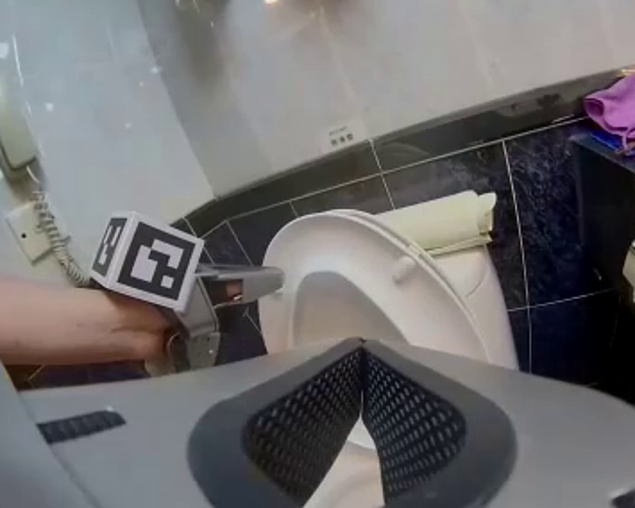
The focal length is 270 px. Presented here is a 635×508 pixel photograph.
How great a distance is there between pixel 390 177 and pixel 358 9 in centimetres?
31.0

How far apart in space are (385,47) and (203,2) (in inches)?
16.71

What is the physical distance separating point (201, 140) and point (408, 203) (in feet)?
1.729

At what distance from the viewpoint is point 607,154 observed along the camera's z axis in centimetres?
21.8

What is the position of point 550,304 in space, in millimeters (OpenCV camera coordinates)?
(522, 141, 489)

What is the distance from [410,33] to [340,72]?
14.0 centimetres

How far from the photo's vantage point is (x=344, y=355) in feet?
0.339

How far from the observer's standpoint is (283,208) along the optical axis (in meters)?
0.636

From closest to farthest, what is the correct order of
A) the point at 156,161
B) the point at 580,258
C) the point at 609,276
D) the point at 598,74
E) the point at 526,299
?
the point at 598,74 → the point at 609,276 → the point at 580,258 → the point at 526,299 → the point at 156,161

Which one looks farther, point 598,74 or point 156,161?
point 156,161

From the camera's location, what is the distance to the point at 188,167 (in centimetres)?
65.2

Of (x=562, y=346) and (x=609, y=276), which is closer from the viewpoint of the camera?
(x=609, y=276)

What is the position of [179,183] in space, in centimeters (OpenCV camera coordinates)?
(-34.5, -16.3, 63.1)

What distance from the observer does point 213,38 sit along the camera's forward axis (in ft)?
1.505

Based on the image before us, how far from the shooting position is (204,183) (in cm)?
69.0

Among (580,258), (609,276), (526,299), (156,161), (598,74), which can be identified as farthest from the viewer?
(156,161)

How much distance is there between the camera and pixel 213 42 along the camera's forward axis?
1.524ft

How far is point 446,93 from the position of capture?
0.356m

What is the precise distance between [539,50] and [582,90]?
99mm

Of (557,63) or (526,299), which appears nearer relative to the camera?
(557,63)

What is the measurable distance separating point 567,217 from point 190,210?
2.737ft

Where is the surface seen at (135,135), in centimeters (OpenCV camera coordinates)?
(-42.6, -25.0, 53.2)

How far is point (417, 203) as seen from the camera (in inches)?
19.29
